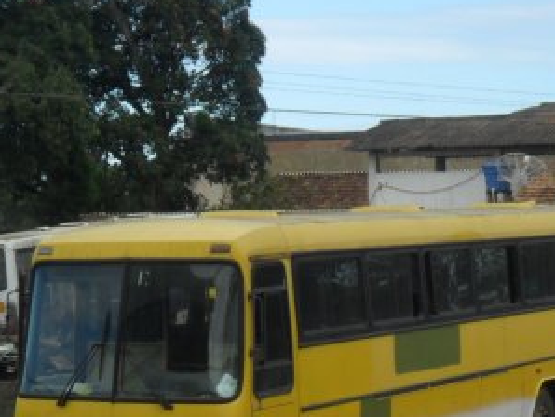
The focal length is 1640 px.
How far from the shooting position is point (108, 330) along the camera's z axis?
13.6 metres

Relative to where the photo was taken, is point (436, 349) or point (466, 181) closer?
point (436, 349)

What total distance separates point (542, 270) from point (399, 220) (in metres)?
3.11

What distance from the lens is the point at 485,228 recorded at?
1803 cm

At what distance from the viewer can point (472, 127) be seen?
52.0m

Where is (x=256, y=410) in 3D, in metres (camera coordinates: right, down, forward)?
(-0.18, 1.65, 13.34)

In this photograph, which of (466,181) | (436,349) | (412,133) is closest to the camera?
(436,349)

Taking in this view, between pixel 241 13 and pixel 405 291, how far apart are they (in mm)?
36048

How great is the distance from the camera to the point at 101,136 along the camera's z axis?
4918 cm

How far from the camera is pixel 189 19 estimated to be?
50820 millimetres

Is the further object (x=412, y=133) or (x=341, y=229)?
(x=412, y=133)

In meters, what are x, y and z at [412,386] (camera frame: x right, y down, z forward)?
(1.32, 1.74, 15.96)

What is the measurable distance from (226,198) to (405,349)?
3723 centimetres

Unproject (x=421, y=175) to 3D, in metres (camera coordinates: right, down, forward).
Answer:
(3.99, -0.90, 45.46)

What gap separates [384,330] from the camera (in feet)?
51.4

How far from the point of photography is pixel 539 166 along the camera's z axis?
42.1 meters

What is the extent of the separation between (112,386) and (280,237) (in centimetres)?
203

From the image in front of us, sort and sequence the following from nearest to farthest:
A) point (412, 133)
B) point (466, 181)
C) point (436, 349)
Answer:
point (436, 349)
point (466, 181)
point (412, 133)

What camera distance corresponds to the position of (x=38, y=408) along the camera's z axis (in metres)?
13.6

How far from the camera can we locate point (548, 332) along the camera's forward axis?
19.0 meters

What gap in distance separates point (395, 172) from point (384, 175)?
4349 millimetres

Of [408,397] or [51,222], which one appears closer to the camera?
[408,397]

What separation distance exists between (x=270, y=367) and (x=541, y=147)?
3659cm
